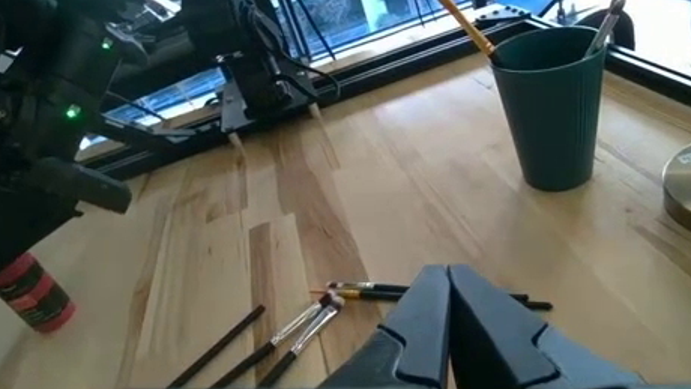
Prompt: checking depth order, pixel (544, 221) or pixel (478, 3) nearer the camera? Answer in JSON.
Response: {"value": "pixel (544, 221)"}

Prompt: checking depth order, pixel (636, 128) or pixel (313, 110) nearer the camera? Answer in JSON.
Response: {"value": "pixel (636, 128)"}

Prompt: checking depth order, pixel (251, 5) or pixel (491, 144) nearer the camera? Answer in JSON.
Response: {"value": "pixel (491, 144)"}

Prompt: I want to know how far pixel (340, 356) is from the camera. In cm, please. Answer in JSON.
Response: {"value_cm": 30}

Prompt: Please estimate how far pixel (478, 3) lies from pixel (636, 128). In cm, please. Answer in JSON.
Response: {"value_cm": 228}

